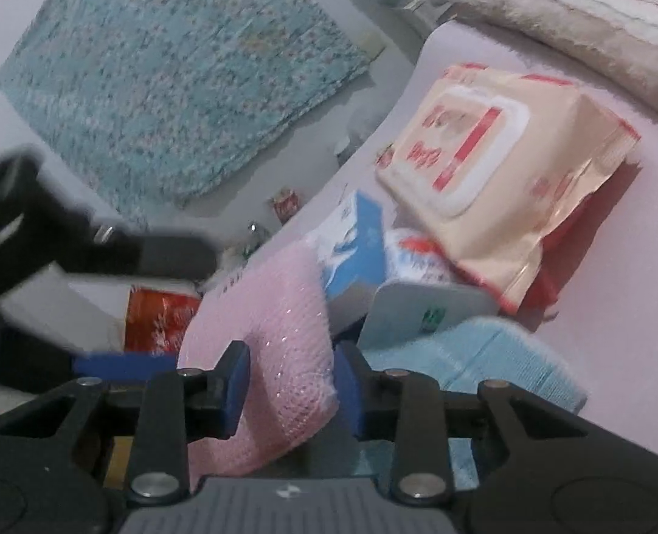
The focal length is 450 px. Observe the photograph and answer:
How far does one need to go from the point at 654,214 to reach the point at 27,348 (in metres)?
0.282

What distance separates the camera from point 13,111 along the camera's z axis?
1.634 metres

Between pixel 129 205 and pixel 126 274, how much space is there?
1951 mm

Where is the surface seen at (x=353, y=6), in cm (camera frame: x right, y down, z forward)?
(10.9, -96.6, 149.9)

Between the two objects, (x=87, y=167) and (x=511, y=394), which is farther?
(x=87, y=167)

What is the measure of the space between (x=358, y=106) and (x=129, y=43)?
0.956 m

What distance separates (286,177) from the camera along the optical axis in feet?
6.174

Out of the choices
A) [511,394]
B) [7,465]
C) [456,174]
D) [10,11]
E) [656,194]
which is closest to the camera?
[7,465]

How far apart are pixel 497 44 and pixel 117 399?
1.176ft

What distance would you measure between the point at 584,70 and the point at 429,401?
0.209 metres

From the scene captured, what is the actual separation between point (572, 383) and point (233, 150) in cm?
178.4

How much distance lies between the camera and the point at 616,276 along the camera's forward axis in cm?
15.5

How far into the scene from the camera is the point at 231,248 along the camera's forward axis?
2023 millimetres

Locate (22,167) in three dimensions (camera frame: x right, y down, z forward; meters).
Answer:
(-0.086, -0.028, 0.105)

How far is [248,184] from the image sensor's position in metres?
1.884

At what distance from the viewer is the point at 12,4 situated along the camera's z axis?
4.381 ft

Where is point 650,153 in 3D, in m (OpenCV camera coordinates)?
(0.140, -0.047, 0.156)

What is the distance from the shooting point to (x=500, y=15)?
0.885ft

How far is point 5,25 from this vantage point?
1.379 m

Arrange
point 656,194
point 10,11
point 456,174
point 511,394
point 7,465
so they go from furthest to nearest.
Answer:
point 10,11
point 456,174
point 656,194
point 511,394
point 7,465

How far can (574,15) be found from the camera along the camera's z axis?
0.609 feet

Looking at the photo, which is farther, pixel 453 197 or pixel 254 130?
pixel 254 130

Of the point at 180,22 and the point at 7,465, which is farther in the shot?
the point at 180,22
